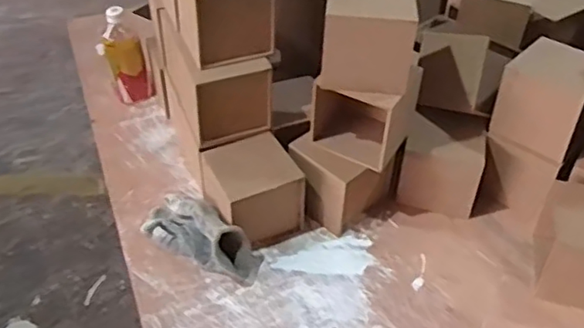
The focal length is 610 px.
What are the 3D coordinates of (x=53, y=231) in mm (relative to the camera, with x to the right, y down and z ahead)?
(-713, 201, 1801)

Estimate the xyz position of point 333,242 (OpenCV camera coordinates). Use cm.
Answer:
(5.7, 11.0, 88.2)

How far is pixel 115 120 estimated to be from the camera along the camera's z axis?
108.4 cm

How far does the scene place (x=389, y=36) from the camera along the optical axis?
71.1 cm

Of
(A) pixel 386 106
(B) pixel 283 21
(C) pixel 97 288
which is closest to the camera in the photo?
(A) pixel 386 106

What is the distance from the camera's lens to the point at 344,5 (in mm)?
709

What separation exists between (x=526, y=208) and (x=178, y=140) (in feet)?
1.844

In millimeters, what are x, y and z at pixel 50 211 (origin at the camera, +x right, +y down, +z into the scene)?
(-738, 144, 1834)

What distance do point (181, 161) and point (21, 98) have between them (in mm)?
1500

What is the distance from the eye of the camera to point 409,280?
0.839m

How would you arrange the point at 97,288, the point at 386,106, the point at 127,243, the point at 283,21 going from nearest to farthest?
the point at 386,106
the point at 127,243
the point at 283,21
the point at 97,288

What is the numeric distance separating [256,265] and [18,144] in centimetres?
161.8

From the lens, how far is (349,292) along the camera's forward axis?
81.6 cm

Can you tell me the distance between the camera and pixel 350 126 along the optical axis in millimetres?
906

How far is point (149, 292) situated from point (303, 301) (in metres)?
0.202

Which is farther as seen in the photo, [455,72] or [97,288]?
[97,288]

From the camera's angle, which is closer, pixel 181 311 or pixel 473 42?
pixel 181 311

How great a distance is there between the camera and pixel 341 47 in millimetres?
733

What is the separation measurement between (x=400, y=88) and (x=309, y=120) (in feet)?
0.524

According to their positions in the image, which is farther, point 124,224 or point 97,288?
point 97,288

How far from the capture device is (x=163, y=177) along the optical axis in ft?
3.172

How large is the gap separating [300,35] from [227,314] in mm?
624

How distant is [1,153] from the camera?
2106 mm
